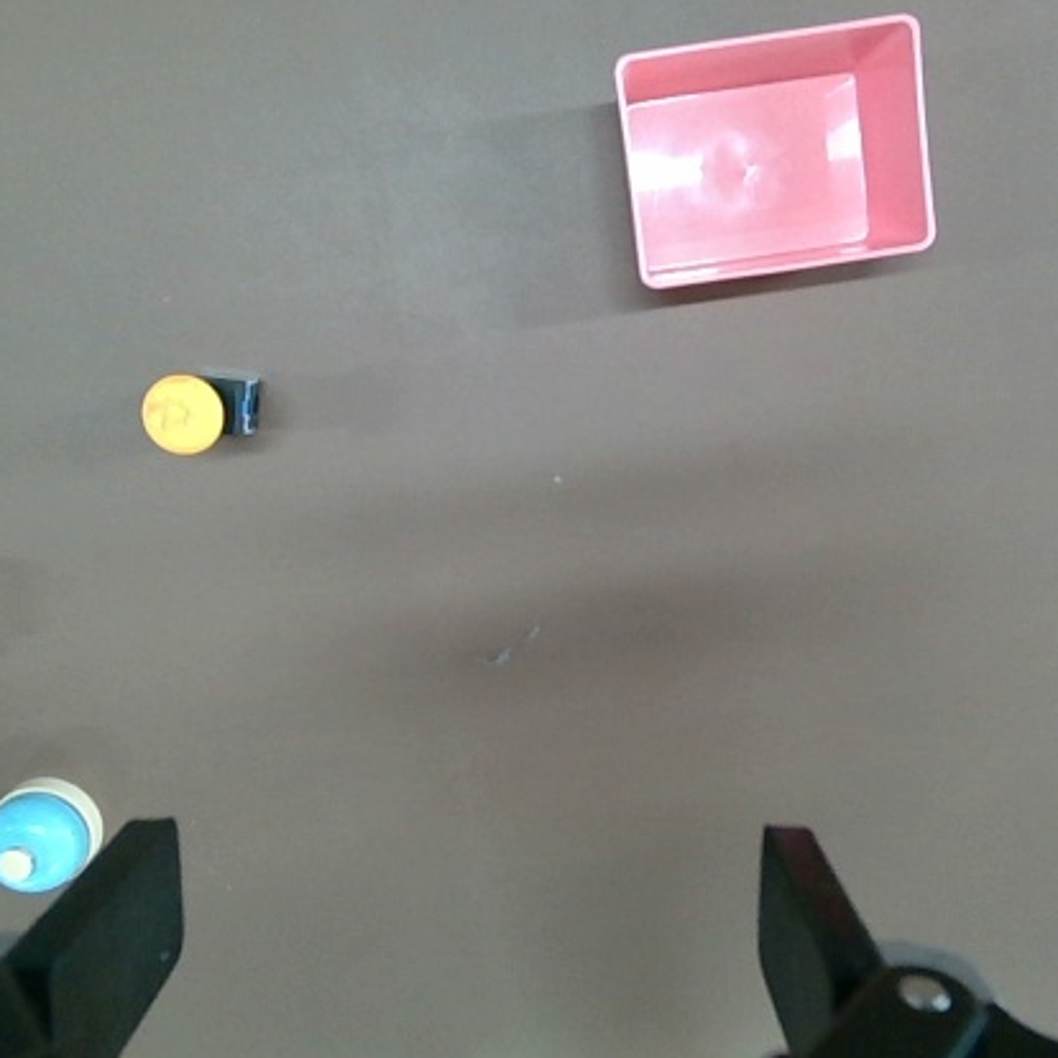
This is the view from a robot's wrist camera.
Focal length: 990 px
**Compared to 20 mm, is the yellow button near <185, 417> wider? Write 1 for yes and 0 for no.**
1

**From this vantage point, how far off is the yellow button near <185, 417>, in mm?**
477

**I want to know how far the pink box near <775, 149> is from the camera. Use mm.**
533

